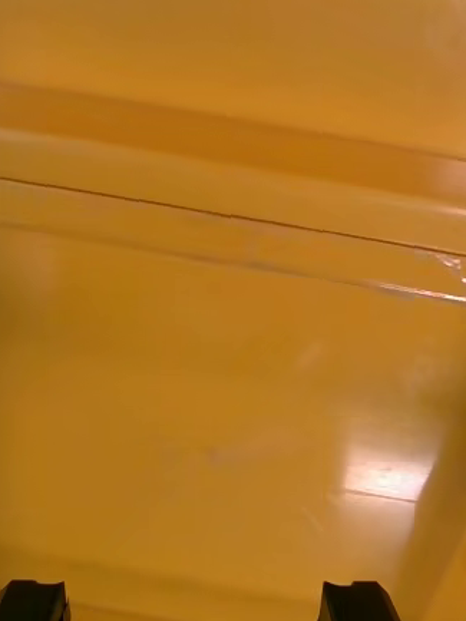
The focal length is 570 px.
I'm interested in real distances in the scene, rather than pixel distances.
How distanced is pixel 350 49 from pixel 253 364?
14.0 cm

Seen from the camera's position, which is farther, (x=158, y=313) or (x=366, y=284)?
(x=158, y=313)

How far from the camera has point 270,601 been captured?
0.342m

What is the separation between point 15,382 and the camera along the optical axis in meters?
0.279

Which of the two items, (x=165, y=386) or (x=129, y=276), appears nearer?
(x=129, y=276)

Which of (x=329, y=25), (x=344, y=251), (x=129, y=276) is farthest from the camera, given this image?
(x=129, y=276)

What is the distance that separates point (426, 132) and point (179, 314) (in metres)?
0.127

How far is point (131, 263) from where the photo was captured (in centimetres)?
25.1

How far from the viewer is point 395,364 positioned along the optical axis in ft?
0.886

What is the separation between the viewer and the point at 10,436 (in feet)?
0.965

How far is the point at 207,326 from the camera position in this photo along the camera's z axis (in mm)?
263

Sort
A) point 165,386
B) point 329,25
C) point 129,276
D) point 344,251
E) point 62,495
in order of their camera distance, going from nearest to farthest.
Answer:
point 344,251 < point 329,25 < point 129,276 < point 165,386 < point 62,495

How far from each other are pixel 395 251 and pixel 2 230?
0.167 m

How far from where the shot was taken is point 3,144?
6.50 inches

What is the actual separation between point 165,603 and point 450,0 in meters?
0.346

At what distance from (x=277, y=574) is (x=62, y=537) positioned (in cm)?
12.9

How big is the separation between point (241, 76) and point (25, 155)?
9.3 centimetres

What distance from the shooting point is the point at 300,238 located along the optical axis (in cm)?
17.7

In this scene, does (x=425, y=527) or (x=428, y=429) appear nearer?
(x=428, y=429)

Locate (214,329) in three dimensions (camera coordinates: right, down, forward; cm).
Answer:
(-0.9, 0.9, 26.4)

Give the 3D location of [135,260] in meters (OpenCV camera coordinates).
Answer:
(-0.043, -0.022, 0.250)

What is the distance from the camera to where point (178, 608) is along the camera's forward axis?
0.348 m

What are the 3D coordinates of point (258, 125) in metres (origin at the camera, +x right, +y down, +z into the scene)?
(0.010, -0.072, 0.224)
